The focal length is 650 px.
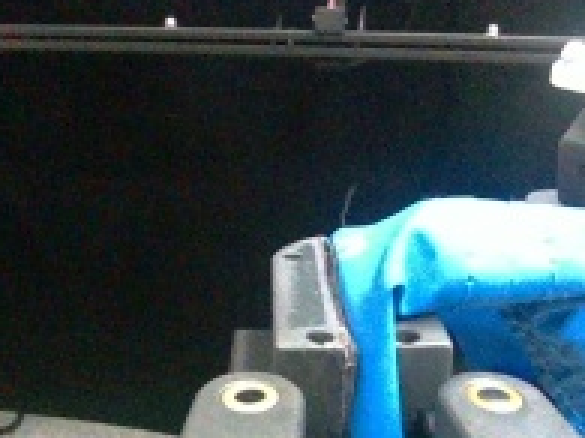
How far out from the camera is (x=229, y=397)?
0.241 ft

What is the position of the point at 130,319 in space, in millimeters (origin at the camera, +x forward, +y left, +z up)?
(1403, 355, -220)

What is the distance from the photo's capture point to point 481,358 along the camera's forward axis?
4.35 inches

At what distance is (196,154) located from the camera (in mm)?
1274

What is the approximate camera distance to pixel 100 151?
130.4 centimetres

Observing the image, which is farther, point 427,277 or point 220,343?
point 220,343

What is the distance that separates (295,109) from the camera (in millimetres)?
1219

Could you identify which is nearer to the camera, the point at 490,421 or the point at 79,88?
the point at 490,421

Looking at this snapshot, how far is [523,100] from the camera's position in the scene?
3.741ft

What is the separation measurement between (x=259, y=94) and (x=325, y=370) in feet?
3.838

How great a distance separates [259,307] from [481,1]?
0.700 metres

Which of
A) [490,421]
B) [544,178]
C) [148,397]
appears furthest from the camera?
[148,397]

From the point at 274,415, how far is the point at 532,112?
116.6 centimetres

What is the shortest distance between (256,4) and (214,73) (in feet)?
0.470

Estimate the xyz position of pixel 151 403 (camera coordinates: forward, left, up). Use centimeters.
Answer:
(145.9, 32.5, -42.4)

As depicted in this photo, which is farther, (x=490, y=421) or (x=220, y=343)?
(x=220, y=343)

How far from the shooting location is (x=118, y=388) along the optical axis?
1.463m

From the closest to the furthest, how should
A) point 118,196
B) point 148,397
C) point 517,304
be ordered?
1. point 517,304
2. point 118,196
3. point 148,397

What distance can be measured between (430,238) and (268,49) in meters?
0.973

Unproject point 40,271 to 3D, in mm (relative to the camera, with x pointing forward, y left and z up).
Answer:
(1403, 552, -115)

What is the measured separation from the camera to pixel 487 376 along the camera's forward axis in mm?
78

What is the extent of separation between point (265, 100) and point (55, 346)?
0.744 m

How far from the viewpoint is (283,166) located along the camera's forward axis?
4.109ft
